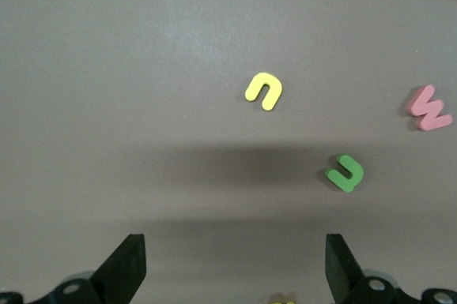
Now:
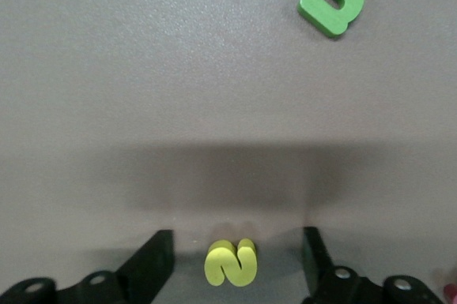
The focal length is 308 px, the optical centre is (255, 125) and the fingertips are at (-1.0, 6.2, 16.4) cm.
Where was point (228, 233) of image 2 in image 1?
[280, 298]
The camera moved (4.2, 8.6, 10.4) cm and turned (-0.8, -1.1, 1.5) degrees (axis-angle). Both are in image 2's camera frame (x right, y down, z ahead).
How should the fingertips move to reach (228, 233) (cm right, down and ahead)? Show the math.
Match in image 1: (280, 298)
Lens distortion: small
With the camera's turn undone = (280, 298) rotated by (0.8, 1.1, -1.5) degrees = (290, 292)
Disparity in x = 290 - 228 = 62 px
Pixels from centre = 290 - 255 = 35 px
Depth = (focal length * move right - pixels from centre * move ahead) / disparity = (308 * 4.2 - 35 * 10.4) / 62 = (1293.6 - 364) / 62 = 929.6 / 62 = 15.0 cm
Right of the camera = (x - centre x) * depth / focal length = (228 - 255) * 15.0 / 308 = -1.3 cm
Down from the camera = (y - centre y) * depth / focal length = (233 - 125) * 15.0 / 308 = 5.3 cm
Offset = (right, down, depth) - fingertips = (-1.3, 5.3, 15.0) - (-1.0, 6.2, 16.4) = (-0.3, -0.9, -1.4) cm
Between the fingers? maybe
